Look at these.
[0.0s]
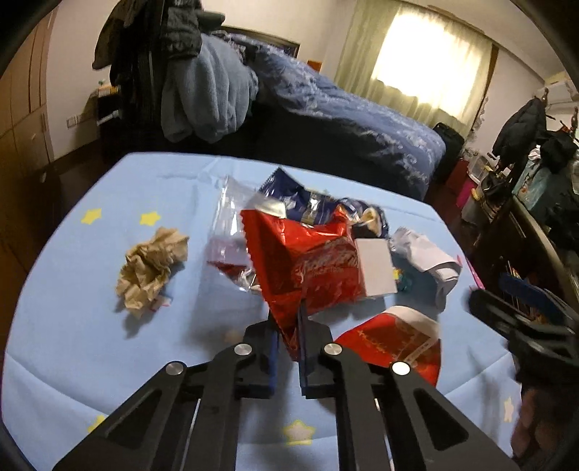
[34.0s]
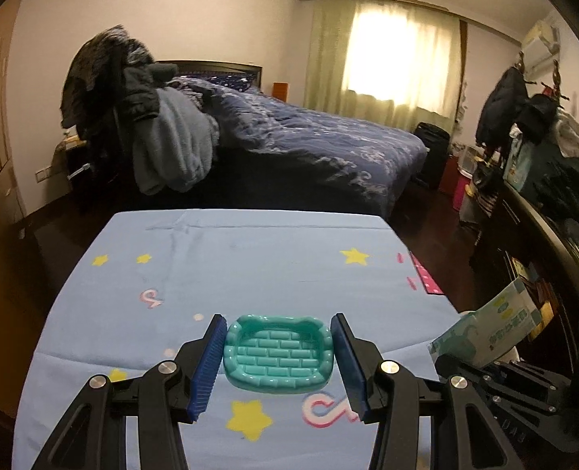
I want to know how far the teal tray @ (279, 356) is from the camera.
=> Roughly 100 millimetres.
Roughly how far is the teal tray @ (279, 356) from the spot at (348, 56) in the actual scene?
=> They're about 3654 millimetres apart.
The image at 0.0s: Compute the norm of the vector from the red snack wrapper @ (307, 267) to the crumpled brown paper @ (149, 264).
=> My estimate is 106 millimetres.
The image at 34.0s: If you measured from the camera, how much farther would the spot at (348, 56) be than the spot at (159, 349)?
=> 2442 millimetres more distance.
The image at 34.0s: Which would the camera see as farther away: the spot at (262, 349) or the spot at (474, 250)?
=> The spot at (474, 250) is further away.
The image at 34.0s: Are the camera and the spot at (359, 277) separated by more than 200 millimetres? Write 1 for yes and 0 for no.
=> 1
